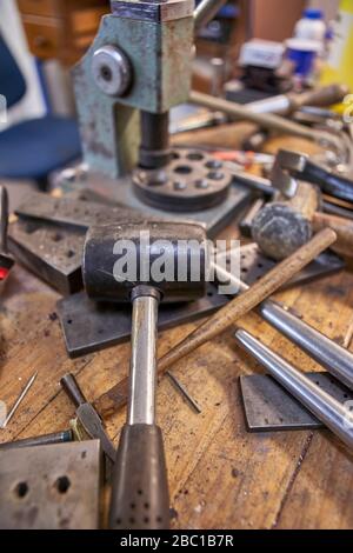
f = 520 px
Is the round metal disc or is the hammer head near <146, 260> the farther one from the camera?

round metal disc

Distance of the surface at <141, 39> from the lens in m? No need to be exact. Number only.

0.48

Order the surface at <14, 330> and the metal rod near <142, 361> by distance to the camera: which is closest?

metal rod near <142, 361>

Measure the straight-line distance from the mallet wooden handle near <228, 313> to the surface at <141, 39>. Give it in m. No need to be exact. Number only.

0.27

